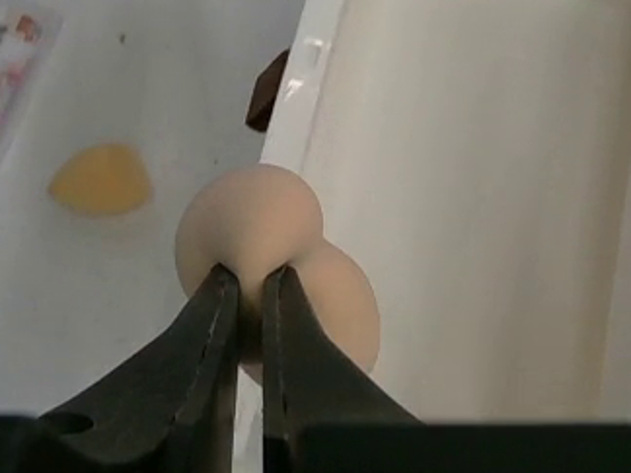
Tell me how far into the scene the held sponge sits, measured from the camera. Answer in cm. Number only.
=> 14.1
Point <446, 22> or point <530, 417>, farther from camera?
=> point <446, 22>
